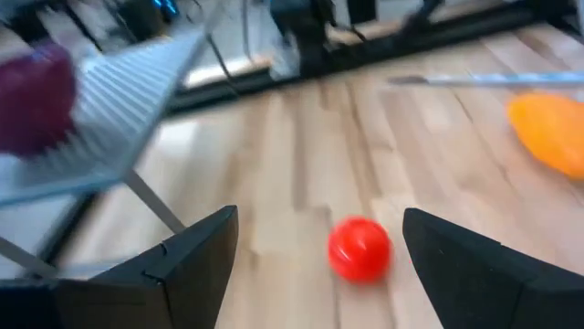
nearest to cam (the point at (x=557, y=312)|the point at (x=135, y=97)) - the point at (x=557, y=312)
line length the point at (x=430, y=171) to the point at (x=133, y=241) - 36.2 cm
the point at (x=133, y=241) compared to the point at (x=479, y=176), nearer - the point at (x=479, y=176)
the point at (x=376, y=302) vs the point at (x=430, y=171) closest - the point at (x=376, y=302)
